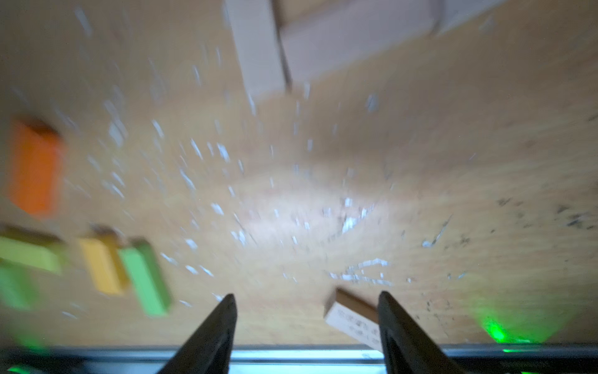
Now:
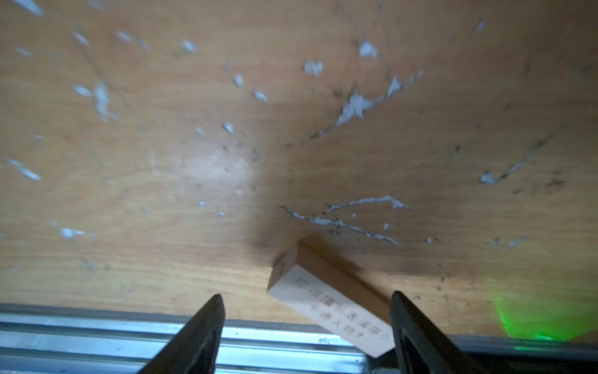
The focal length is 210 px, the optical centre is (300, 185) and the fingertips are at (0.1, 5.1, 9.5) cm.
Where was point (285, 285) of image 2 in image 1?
[332, 316]
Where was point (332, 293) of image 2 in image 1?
[359, 318]
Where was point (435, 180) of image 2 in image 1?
[399, 248]
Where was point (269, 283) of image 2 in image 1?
[323, 316]
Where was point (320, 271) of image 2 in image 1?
[351, 305]
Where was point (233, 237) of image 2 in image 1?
[301, 291]
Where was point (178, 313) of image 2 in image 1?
[273, 342]
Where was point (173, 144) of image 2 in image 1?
[270, 249]
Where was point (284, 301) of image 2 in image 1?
[334, 326]
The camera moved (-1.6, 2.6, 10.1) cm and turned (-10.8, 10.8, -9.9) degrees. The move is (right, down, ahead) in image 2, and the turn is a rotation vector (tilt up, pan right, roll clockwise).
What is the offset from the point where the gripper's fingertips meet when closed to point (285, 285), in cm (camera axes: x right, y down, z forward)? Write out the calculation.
In image 1: (332, 316)
Lens distortion: small, but non-square pixels can throw off triangulation
Depth ~ 10.1 cm
Right of the camera ~ -0.8 cm
Down from the camera ~ 4.5 cm
Offset = (right, down, depth) - fingertips = (-0.8, 4.5, 10.1) - (0.1, 5.1, 9.5) = (-0.9, -0.6, 0.6) cm
Between the fingers? maybe
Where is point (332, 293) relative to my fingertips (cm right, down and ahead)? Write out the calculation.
In image 1: (359, 318)
Lens distortion: small, but non-square pixels can throw off triangulation
Depth ~ 10.0 cm
Right of the camera ~ 1.5 cm
Down from the camera ~ 4.8 cm
Offset = (right, down, depth) - fingertips = (1.5, 4.8, 10.0) - (0.1, 5.1, 9.5) = (1.4, -0.3, 0.5) cm
Between the fingers? maybe
